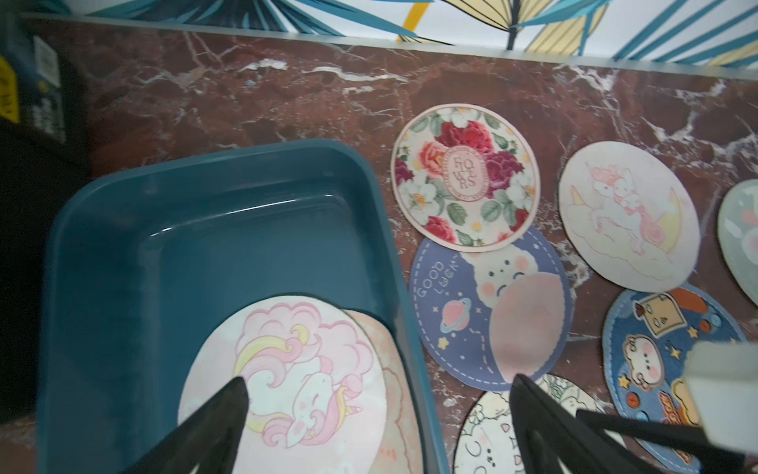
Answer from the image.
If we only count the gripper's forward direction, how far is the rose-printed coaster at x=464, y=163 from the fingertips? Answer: 25.6 centimeters in the pointing direction.
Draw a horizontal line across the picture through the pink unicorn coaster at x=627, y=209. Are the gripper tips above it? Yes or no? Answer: No.
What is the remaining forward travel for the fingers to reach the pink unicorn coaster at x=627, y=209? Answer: The pink unicorn coaster at x=627, y=209 is 23.9 centimeters ahead.
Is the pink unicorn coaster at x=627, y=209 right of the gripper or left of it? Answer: I'd say right.
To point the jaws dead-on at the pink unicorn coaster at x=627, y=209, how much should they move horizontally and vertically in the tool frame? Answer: The gripper should go 30.5 centimeters to the right and 3.2 centimeters down.
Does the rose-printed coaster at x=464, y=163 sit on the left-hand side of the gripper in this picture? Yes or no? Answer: No.
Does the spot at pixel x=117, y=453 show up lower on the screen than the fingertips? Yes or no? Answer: Yes.
